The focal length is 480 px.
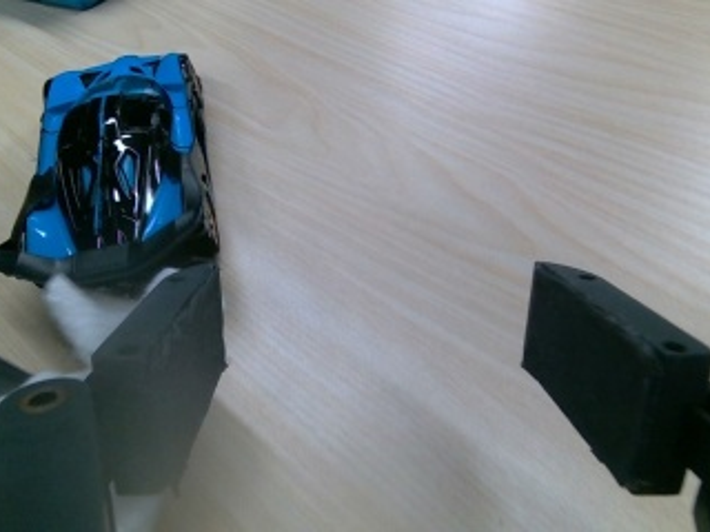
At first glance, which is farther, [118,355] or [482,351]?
[482,351]

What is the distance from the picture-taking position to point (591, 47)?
0.829 feet

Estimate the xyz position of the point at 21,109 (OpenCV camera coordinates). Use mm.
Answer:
(-172, -81, 239)

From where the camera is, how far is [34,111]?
237mm

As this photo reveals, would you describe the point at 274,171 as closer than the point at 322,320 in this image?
No

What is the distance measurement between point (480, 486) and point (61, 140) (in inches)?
7.39

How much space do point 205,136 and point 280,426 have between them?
0.136 meters

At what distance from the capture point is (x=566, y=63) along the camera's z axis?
245 millimetres

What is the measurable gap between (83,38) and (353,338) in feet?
0.836

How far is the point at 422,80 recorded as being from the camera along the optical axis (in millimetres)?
240

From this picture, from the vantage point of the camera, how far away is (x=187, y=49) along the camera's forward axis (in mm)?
265

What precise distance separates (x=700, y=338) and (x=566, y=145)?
0.094 meters

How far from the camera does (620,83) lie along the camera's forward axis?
23.4 centimetres

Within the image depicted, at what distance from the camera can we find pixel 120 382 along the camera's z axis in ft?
0.212

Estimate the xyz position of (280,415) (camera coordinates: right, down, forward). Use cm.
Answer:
(-2.3, 4.6, 14.6)

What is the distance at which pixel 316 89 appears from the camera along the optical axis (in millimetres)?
240

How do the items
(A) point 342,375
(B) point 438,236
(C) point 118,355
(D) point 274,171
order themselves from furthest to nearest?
(D) point 274,171, (B) point 438,236, (A) point 342,375, (C) point 118,355

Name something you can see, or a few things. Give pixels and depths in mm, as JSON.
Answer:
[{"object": "wipe", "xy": [78, 311], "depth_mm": 142}]
